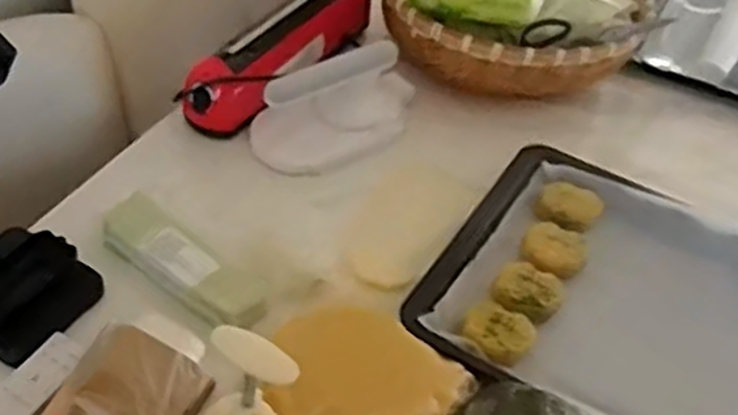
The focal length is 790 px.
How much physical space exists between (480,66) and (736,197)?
31.2 centimetres

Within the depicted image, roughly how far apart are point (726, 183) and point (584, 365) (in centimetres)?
34.2

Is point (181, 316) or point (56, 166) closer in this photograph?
point (181, 316)

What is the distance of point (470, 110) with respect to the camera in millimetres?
1020

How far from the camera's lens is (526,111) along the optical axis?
1.033 meters

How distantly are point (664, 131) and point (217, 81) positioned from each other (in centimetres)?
52.9

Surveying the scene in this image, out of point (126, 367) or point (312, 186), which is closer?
point (126, 367)

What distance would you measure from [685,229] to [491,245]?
178mm

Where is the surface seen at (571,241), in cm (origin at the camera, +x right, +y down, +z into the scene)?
(18.4, 3.7, 82.2)

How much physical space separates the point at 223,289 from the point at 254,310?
0.114ft

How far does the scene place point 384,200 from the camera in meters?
0.849

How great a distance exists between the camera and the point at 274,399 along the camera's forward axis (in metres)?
0.620

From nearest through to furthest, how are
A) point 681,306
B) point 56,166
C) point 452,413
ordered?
point 452,413
point 681,306
point 56,166

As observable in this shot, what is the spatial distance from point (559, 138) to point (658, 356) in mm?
320

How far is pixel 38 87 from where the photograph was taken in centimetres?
86.9

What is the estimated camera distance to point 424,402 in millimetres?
646

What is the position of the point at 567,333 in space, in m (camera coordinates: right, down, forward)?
(0.176, 0.120, 0.787)

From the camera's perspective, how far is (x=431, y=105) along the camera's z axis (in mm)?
1000

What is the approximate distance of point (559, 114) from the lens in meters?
1.032

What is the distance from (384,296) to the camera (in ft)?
2.435

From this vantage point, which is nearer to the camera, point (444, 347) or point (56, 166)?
point (444, 347)

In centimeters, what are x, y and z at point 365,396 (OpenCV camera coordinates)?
(-0.4, 15.2, 64.1)

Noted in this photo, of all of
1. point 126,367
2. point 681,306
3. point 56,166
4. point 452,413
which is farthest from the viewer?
point 56,166
